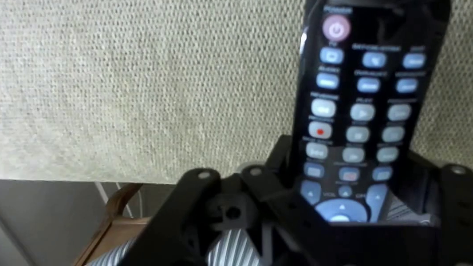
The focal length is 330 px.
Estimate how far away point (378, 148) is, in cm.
12.9
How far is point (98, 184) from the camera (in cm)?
121.1
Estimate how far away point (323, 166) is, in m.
0.133
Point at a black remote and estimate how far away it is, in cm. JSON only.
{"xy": [379, 4], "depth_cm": 10.5}
